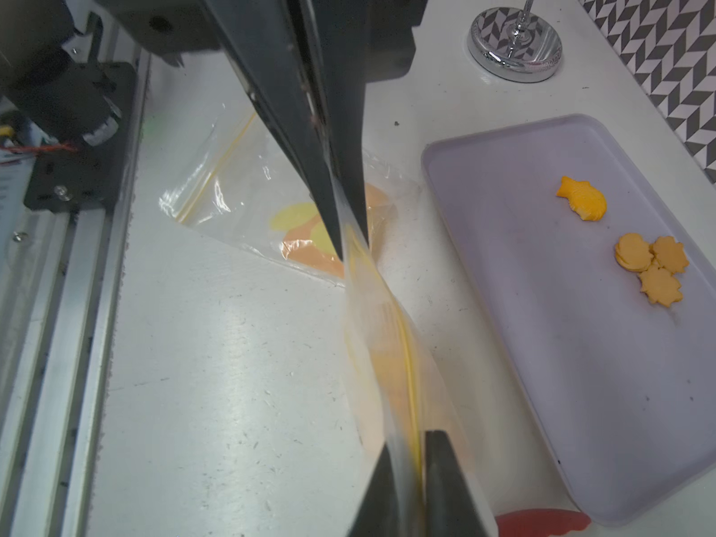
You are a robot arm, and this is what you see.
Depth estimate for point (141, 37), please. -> It's roughly 10.5 centimeters from the lens.
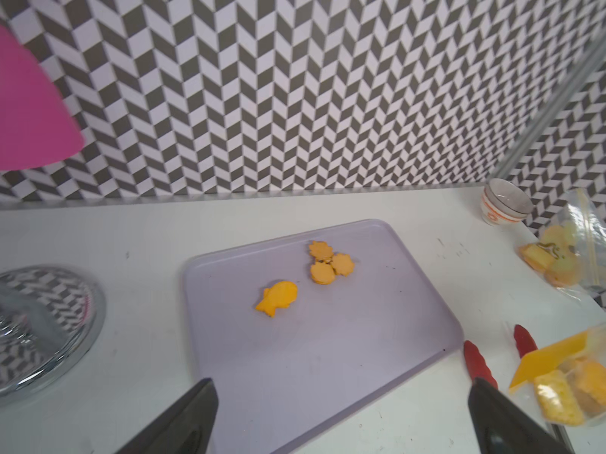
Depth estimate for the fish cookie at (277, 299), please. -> It's roughly 37.2 centimeters from the lens.
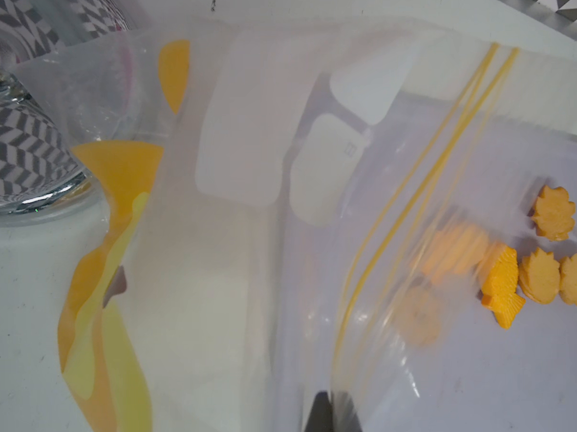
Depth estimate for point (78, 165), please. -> It's roughly 19.0 centimeters from the lens.
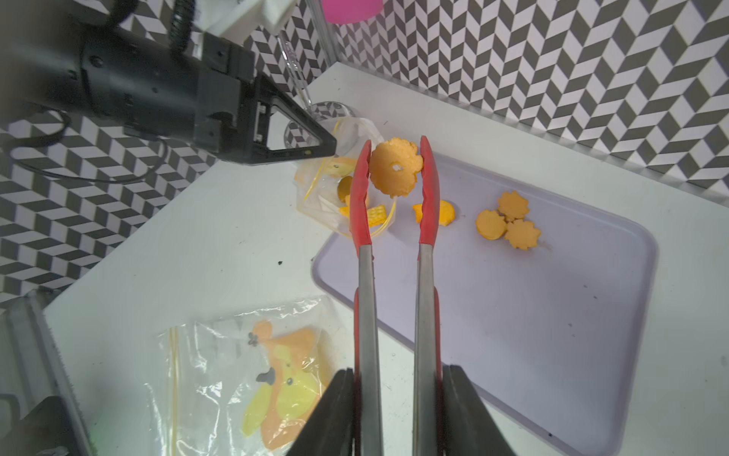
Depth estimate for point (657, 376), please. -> It's roughly 25.6 centimeters from the lens.
